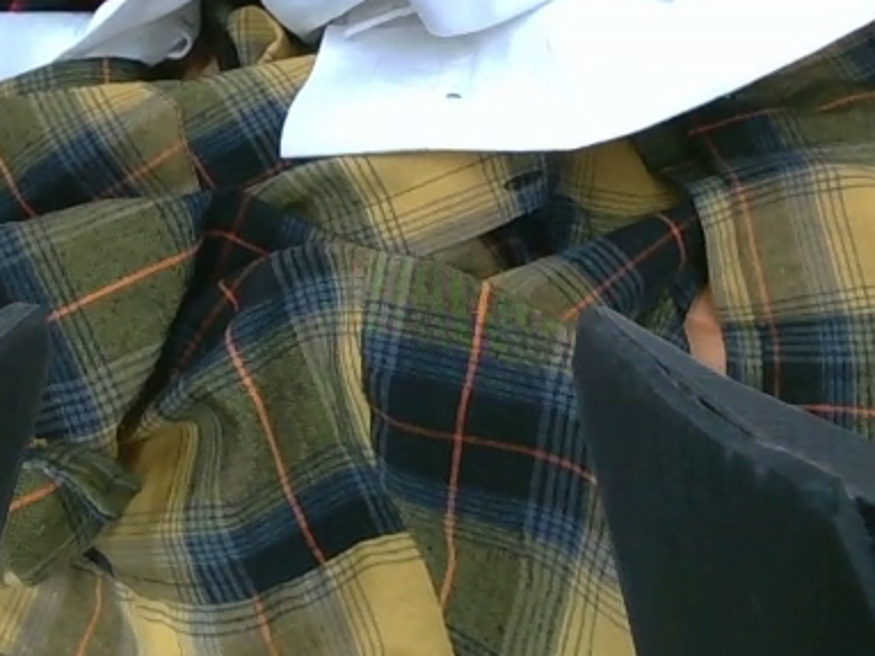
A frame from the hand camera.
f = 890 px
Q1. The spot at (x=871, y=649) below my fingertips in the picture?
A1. yes

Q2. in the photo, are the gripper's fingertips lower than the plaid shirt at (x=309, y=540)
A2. no

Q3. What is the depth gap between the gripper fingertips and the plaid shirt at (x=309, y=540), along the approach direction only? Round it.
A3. 0.02 m

